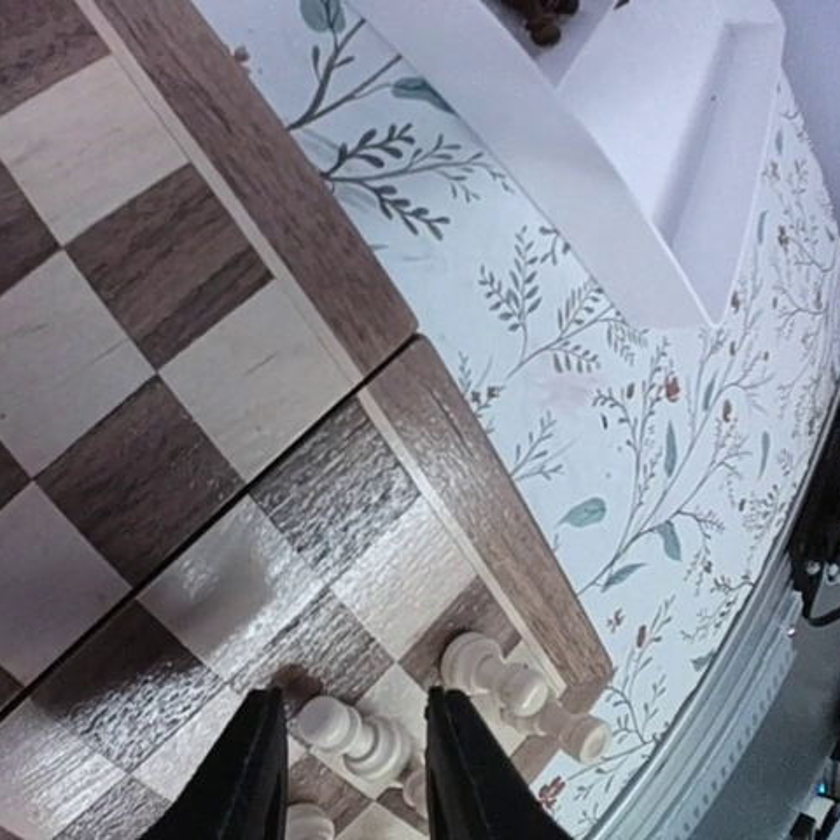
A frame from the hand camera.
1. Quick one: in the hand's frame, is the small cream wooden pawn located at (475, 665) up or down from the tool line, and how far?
2.8 cm down
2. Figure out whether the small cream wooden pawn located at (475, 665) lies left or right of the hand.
right
